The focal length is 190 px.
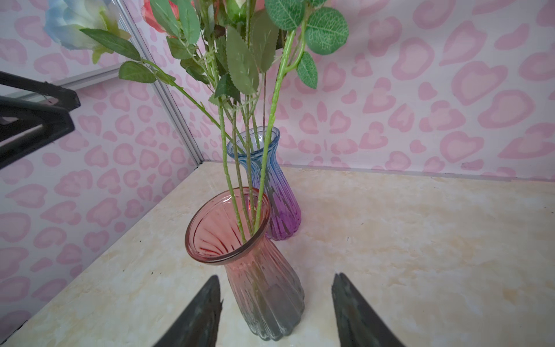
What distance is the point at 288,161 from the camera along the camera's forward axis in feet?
2.258

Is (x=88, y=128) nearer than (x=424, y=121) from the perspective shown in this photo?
No

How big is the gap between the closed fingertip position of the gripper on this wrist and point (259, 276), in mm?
153

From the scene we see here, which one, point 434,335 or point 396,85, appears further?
point 396,85

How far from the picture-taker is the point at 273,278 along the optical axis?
249 millimetres

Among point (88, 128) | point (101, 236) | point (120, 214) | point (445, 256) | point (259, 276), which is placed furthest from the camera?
point (120, 214)

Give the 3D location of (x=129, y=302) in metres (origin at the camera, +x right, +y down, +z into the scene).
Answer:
(-0.315, 0.258, 0.417)

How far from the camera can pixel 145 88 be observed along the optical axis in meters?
0.709

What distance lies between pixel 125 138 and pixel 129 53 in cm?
51.8

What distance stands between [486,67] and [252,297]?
537 mm

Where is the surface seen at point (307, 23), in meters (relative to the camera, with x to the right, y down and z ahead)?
(0.027, -0.119, 0.163)

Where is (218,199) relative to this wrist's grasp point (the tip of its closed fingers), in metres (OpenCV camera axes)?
(-0.072, -0.020, 0.156)

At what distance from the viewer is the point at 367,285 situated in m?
0.323

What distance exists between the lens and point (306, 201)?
0.510 m

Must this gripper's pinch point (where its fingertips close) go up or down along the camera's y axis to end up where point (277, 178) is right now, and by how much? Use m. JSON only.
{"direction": "up", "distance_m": 0.042}

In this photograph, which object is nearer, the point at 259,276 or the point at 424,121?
the point at 259,276

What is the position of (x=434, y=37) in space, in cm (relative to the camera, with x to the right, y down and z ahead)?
(29.6, -23.9, 36.1)

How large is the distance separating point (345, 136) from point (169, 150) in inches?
26.99

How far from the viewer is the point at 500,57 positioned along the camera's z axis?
33.8 centimetres

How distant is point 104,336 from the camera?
0.375m

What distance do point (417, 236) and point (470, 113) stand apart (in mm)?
266

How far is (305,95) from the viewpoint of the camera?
0.530 metres

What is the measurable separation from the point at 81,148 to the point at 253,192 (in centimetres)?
65.2

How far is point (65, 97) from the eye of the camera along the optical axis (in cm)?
19.4

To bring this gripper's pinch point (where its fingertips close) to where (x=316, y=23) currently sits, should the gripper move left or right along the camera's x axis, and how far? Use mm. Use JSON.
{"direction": "right", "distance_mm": 35}

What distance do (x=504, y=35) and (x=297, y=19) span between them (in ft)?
1.338

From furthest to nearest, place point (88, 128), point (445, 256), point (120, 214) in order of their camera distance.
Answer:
point (120, 214) > point (88, 128) > point (445, 256)
